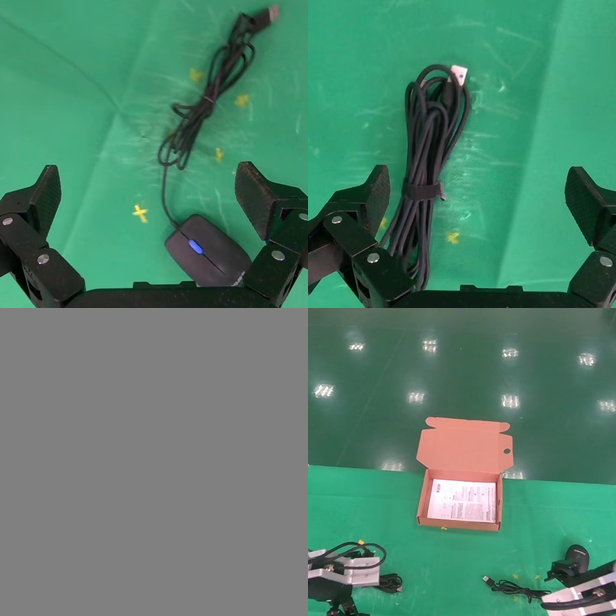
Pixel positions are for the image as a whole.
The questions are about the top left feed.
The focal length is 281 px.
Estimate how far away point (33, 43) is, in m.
0.230
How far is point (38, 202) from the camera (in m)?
0.115
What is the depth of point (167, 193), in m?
0.284
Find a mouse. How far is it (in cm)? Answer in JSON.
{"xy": [209, 249], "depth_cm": 29.2}
